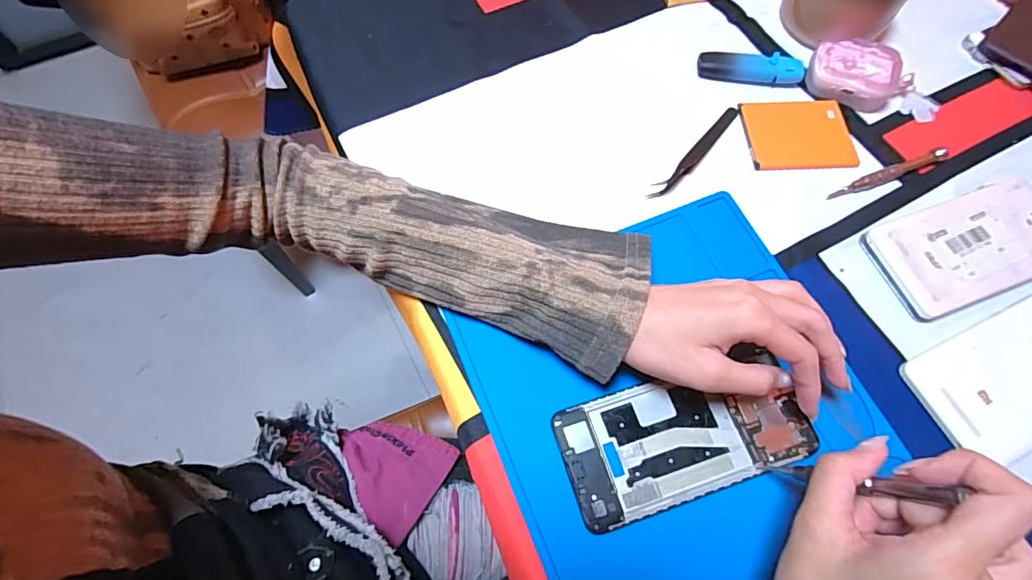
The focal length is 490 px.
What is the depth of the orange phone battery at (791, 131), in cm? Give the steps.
Edge pixels: (746, 137), (849, 134)
True size across the line of sight: about 8.2 cm
Size in pixels = sqrt((849 - 746)^2 + (137 - 134)^2) = 103 px
Depth = focal length * true size / size in pixels = 490 * 8.2 / 103 = 39.0 cm
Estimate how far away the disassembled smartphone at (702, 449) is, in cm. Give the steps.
Edge pixels: (568, 476), (796, 401)
True size across the line of sight: about 14.6 cm
Size in pixels = sqrt((796 - 568)^2 + (476 - 401)^2) = 240 px
Depth = focal length * true size / size in pixels = 490 * 14.6 / 240 = 29.8 cm
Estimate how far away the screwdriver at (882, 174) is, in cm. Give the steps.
Edge pixels: (827, 198), (948, 151)
True size across the line of sight: about 9.9 cm
Size in pixels = sqrt((948 - 827)^2 + (198 - 151)^2) = 130 px
Depth = focal length * true size / size in pixels = 490 * 9.9 / 130 = 37.3 cm
